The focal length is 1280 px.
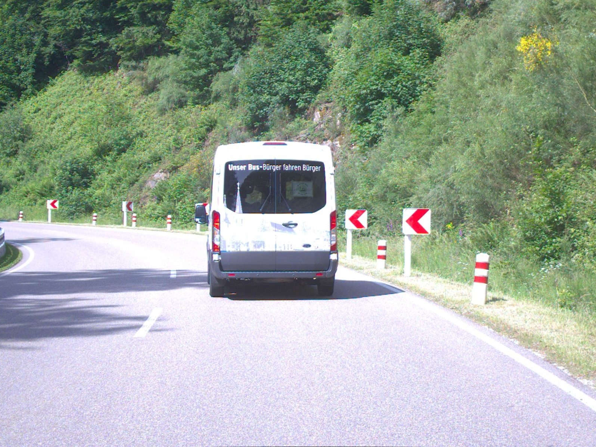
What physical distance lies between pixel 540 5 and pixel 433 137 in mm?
7017

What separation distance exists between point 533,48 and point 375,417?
104 ft

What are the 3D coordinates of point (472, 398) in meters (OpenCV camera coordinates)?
(1.38, 1.37, 10.08)

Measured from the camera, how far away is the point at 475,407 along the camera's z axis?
9590 mm

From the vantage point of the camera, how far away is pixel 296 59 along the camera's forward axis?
70.5 metres

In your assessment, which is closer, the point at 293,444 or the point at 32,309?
the point at 293,444

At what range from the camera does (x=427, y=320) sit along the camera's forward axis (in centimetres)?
1642

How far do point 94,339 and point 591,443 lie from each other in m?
7.21

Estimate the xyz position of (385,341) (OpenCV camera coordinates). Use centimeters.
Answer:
(96, 129, 1403)

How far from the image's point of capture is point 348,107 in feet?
217

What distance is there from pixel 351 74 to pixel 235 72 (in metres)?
17.2

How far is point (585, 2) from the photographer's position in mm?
40052

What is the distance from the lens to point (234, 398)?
32.6ft

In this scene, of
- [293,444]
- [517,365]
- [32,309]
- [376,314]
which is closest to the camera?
[293,444]

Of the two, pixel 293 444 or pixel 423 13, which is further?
pixel 423 13

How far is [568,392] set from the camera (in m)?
10.4

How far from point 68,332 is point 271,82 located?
188ft

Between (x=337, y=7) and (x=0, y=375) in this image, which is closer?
(x=0, y=375)

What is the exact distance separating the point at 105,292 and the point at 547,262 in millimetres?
8248

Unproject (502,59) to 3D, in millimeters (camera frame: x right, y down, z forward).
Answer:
(7559, -6021, 47061)

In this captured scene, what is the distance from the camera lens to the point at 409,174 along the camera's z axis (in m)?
42.9

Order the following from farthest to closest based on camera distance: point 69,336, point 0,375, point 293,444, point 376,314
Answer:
point 376,314 → point 69,336 → point 0,375 → point 293,444

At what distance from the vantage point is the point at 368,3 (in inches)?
2883
